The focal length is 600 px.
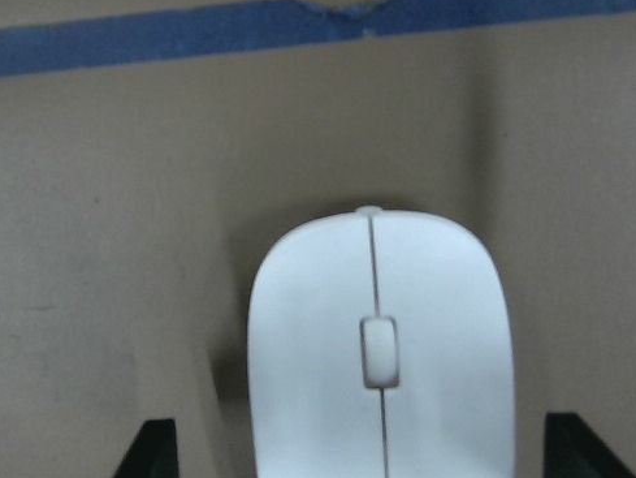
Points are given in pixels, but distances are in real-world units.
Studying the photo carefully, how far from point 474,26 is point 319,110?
1.46 inches

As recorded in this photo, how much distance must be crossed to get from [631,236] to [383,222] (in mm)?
61

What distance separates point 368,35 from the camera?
5.00 inches

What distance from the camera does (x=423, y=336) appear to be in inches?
5.04

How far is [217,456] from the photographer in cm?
16.5

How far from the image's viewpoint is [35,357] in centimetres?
15.6

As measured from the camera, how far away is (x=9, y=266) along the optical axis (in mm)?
147

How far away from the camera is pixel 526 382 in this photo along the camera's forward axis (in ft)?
0.511

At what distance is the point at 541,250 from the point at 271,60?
7.6 cm

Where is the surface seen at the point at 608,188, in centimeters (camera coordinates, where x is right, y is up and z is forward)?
(6.6, 1.2, 13.8)

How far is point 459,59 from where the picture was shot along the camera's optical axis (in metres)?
0.128

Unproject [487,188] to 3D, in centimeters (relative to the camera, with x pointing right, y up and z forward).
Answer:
(3.9, 1.2, 13.8)

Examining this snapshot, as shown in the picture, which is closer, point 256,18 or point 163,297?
point 256,18

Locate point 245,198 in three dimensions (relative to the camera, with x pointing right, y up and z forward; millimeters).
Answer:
(-17, 9, 140)

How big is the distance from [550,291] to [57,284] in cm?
12.0

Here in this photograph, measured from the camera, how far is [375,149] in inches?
5.33

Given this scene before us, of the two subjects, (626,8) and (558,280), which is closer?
(626,8)

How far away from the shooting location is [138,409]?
161 millimetres

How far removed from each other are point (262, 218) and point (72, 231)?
0.046 meters

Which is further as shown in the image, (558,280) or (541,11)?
(558,280)

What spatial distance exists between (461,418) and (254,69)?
0.286ft
